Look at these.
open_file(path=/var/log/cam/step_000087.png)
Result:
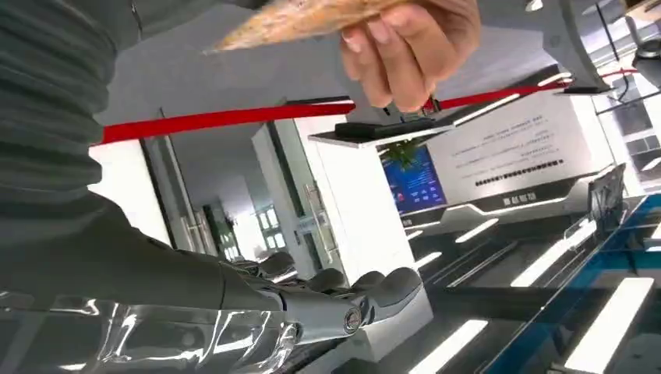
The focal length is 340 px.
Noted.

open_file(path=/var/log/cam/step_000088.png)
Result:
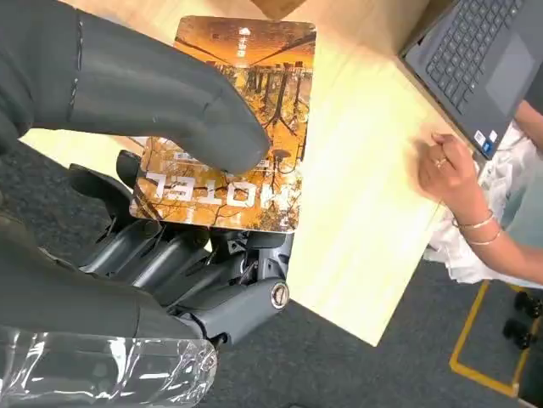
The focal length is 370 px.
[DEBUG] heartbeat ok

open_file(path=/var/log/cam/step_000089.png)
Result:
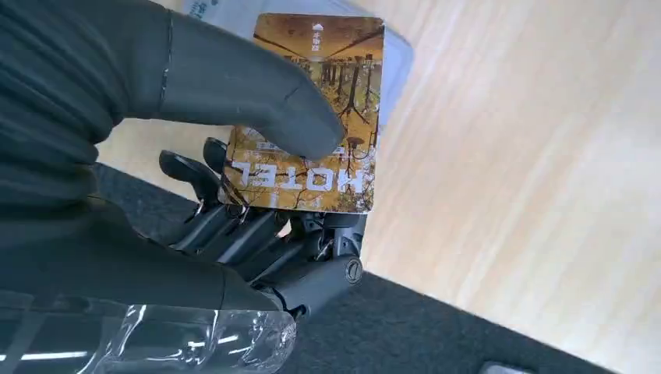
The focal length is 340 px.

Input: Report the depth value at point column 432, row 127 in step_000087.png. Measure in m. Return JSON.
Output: {"value_m": 1.26}
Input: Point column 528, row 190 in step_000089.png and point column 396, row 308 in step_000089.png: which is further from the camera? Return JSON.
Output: {"value": "point column 396, row 308 in step_000089.png"}
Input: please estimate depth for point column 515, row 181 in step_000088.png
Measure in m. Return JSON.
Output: {"value_m": 0.89}
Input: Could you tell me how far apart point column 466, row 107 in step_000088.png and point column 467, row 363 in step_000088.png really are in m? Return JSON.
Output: {"value_m": 1.75}
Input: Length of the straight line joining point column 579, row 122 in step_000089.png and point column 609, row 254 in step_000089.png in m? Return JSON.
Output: {"value_m": 0.12}
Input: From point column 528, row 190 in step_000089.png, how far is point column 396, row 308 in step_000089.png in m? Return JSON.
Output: {"value_m": 0.95}
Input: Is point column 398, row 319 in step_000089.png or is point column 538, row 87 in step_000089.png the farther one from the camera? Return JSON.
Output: {"value": "point column 398, row 319 in step_000089.png"}
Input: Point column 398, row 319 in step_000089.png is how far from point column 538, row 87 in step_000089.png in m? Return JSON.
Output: {"value_m": 1.03}
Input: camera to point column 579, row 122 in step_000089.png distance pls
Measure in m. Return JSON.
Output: {"value_m": 0.26}
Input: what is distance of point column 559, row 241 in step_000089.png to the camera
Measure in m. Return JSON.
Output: {"value_m": 0.27}
